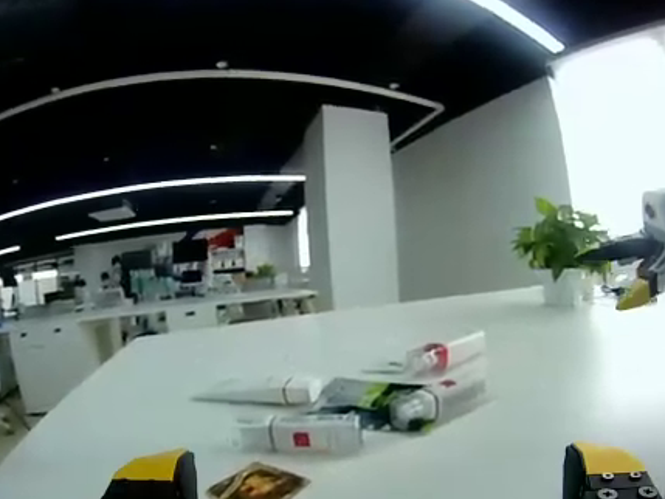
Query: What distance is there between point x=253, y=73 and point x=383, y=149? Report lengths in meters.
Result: ~1.504 meters
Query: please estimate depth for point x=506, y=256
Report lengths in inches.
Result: ~103.3 inches
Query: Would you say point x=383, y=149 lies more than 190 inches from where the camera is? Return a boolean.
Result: false
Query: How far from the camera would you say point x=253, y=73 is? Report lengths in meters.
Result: ~2.504 meters
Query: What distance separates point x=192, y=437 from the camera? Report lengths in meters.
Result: ~0.288 meters
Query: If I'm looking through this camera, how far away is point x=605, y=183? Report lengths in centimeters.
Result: ~168.9 centimeters
